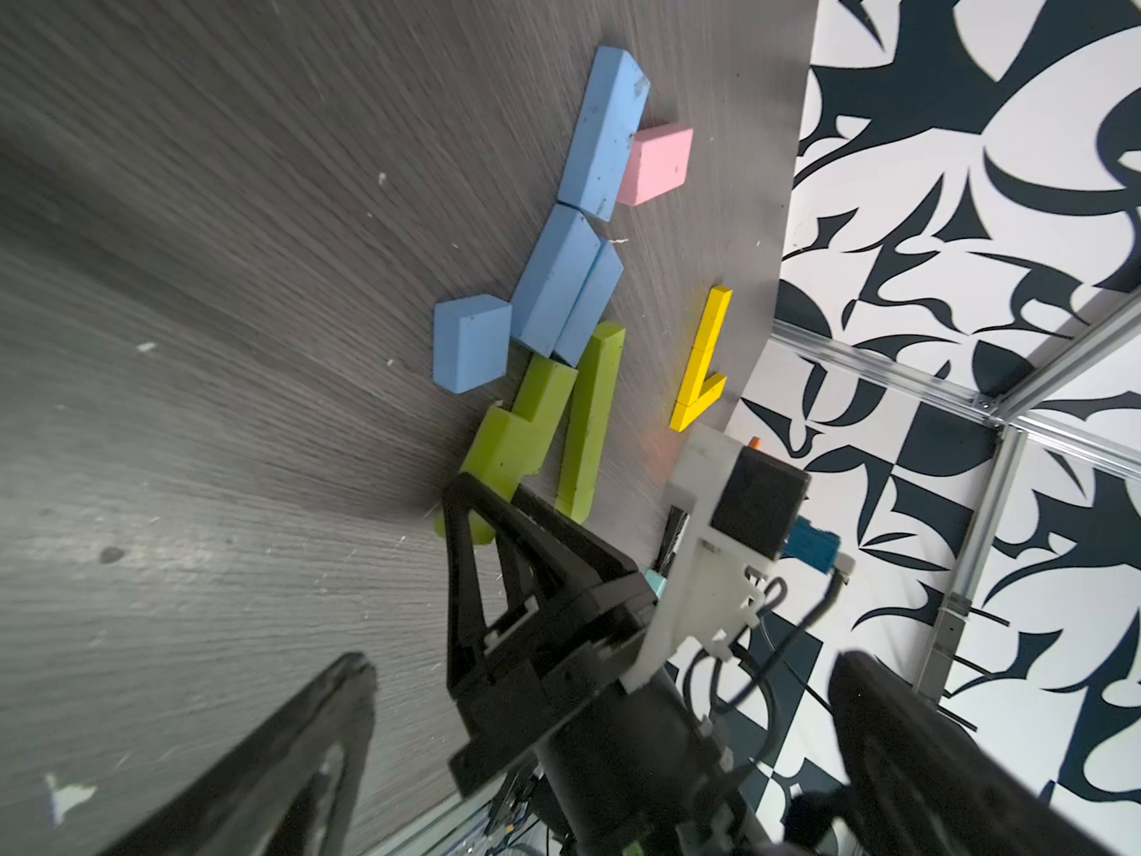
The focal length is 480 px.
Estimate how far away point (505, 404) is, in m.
0.247
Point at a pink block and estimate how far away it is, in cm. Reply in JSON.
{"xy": [655, 173], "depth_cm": 25.8}
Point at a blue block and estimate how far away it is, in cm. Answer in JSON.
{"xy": [617, 84], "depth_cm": 20.1}
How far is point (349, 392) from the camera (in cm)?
16.2
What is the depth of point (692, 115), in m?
0.299
